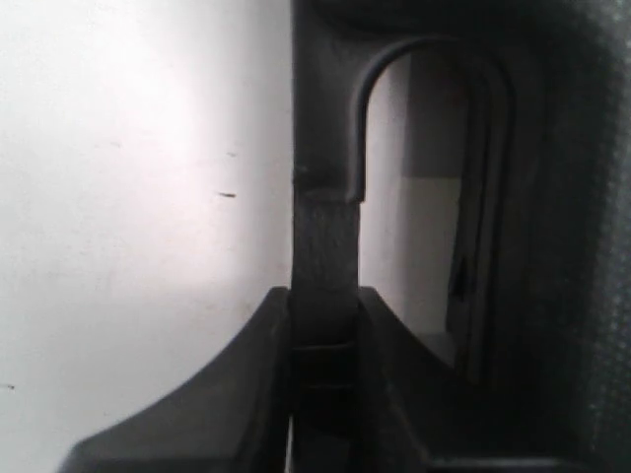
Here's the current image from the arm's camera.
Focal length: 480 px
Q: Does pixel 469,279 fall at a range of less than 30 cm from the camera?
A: yes
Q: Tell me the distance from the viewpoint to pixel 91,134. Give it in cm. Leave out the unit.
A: 12.1
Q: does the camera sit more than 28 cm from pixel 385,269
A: no
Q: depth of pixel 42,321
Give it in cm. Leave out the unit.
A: 13.1
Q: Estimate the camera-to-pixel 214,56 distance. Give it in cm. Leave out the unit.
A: 11.7
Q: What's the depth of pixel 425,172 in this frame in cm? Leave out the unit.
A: 12.3
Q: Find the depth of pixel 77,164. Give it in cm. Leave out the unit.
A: 12.2
